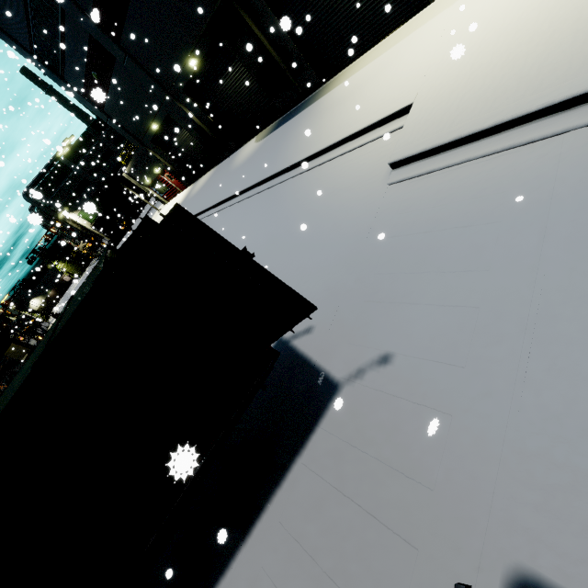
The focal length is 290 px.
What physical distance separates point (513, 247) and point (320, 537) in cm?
453

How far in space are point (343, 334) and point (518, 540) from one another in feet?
10.5

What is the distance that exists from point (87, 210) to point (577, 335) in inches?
252

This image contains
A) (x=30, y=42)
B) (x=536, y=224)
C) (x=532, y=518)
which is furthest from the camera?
(x=30, y=42)

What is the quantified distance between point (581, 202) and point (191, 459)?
4.99 meters

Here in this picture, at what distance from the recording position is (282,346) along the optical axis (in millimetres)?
6230

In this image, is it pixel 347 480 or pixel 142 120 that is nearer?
pixel 347 480

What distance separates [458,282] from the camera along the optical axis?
4.19m

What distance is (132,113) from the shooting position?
21.2 metres

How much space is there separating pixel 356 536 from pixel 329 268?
14.9 feet

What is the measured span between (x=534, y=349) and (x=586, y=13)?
5.77 meters

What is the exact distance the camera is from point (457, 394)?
11.4 ft

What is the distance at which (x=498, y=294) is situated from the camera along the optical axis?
147 inches

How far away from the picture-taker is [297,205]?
936 centimetres

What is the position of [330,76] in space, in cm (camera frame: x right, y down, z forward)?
(165, -986, 1334)

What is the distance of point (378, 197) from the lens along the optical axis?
6.54 metres

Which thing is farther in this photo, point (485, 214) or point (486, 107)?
point (486, 107)

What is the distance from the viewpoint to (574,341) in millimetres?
3002

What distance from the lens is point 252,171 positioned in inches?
563

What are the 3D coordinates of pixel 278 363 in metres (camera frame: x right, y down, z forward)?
(-0.31, 1.43, 6.05)

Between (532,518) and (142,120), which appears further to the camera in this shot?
(142,120)

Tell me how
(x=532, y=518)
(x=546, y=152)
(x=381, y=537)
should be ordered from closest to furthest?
(x=532, y=518)
(x=381, y=537)
(x=546, y=152)

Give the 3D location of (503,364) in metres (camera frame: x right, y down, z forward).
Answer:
(2.36, 0.80, 3.33)
